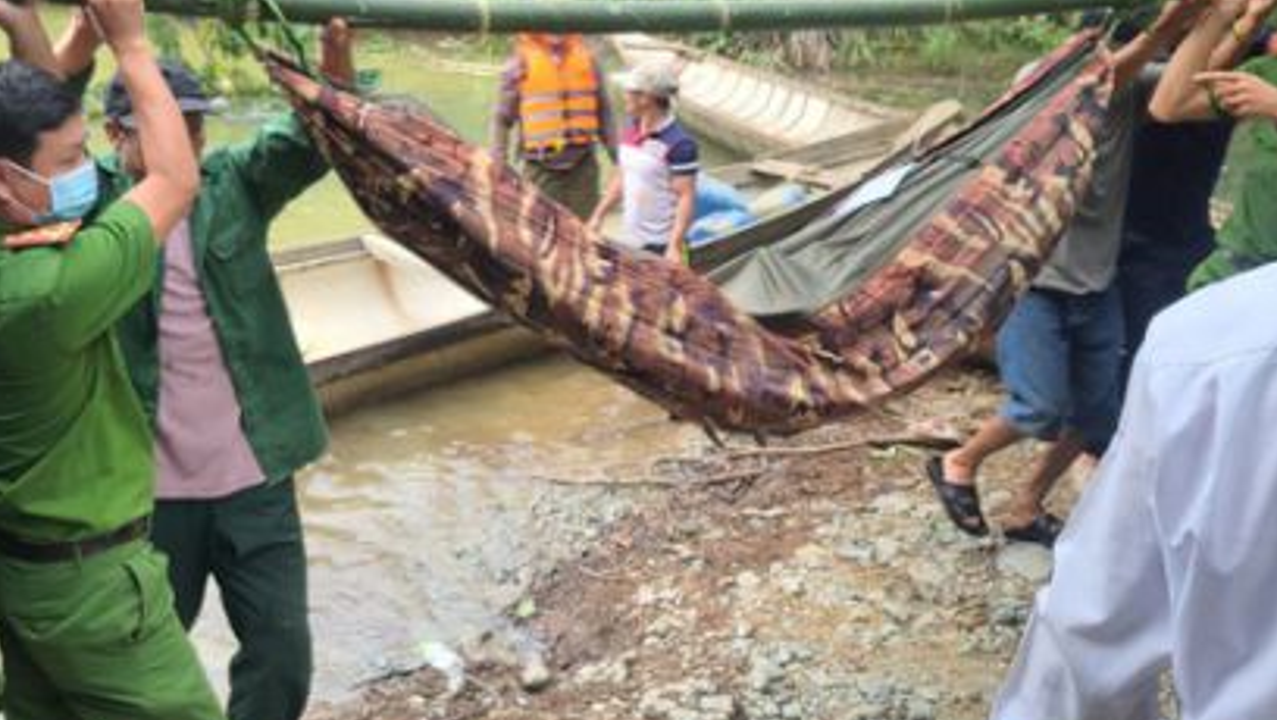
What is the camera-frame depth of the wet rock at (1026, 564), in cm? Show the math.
Edge pixels: (994, 563), (1051, 563)
Actual size across the view ≈ 15.2 cm
Apparent size = 1051 - 994 = 57 px
Focal length ≈ 1400 px
Distance from the camera = focal length · actual size / apparent size = 1400 · 15.2 / 57 = 373.3 cm
